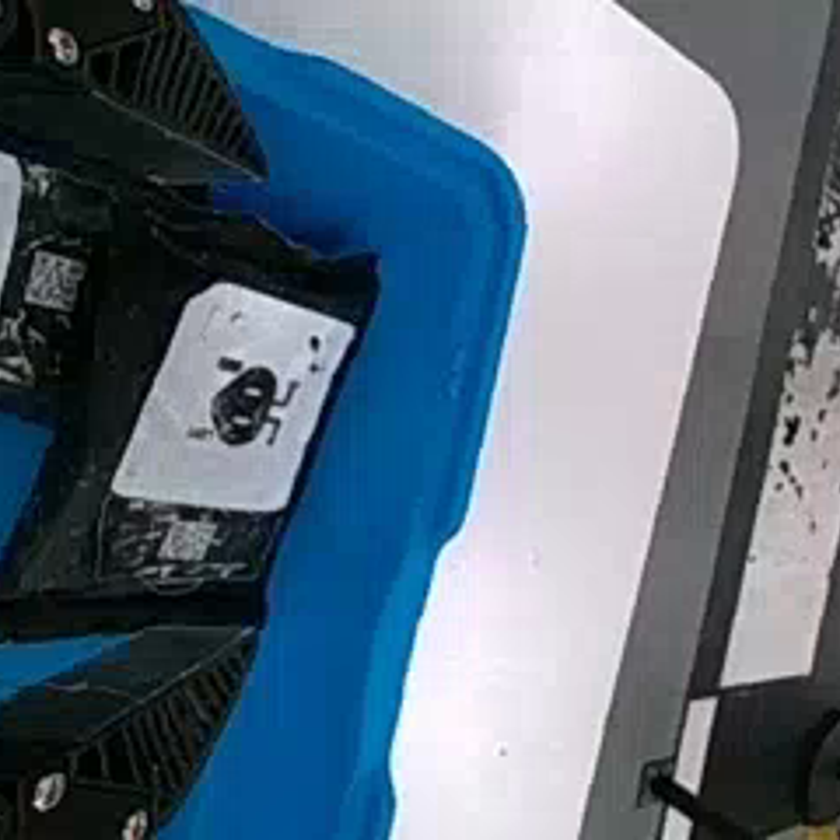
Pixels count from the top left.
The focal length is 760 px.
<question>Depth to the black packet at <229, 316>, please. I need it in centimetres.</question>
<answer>20.8 cm</answer>
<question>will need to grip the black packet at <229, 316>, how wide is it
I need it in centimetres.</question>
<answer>7.4 cm</answer>
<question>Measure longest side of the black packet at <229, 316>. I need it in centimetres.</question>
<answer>12.9 cm</answer>
